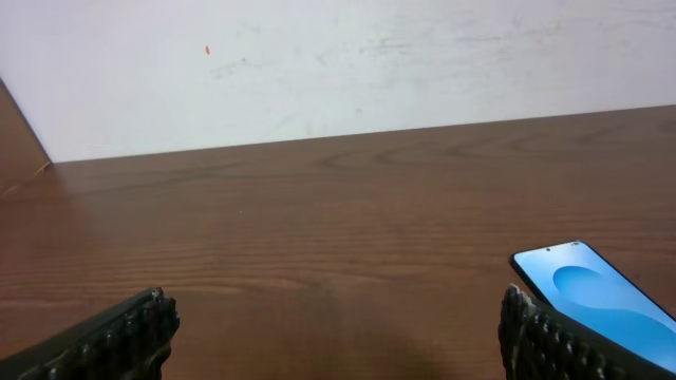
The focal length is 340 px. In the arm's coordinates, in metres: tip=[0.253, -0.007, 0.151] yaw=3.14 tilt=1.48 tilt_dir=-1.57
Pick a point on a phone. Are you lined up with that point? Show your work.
Phone: at (574, 280)
Spot straight below the gripper: below the picture
Gap right in the picture ≈ 0.183 m
Gap up in the picture ≈ 0.141 m
Picture right, in the arm's axes = (cos(yaw), sin(yaw)) = (cos(3.14), sin(3.14)) = (-1.000, 0.002)
Picture up, in the arm's axes = (-sin(yaw), cos(yaw)) = (-0.002, -1.000)
Move = gap right × picture right + gap up × picture up = 0.183 × (-1.000, 0.002) + 0.141 × (-0.002, -1.000) = (-0.183, -0.141) m
New position = tip + move = (0.253, -0.007) + (-0.183, -0.141) = (0.070, -0.148) m
Distance to move = √((-0.183)² + (-0.141)²) = 0.231 m
Lined up (within 0.02 m)? 0.231 ≥ 0.02, so no
